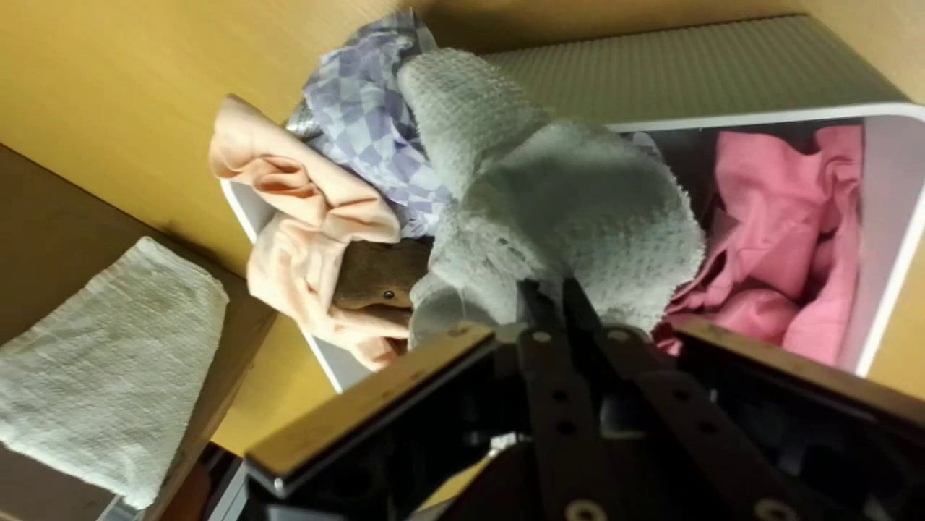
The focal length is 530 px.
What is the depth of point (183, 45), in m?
0.48
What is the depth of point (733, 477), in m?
0.07
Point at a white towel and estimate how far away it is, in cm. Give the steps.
Location: (104, 370)
Endpoints: (56, 468), (161, 245)
Span in the image = √((161 − 56)² + (468 − 245)²) = 246 px
Actual span ≈ 24.8 cm
Depth = focal length × actual span / span in the image = 530 × 24.8 / 246 = 53.4 cm
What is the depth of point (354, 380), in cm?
46.8
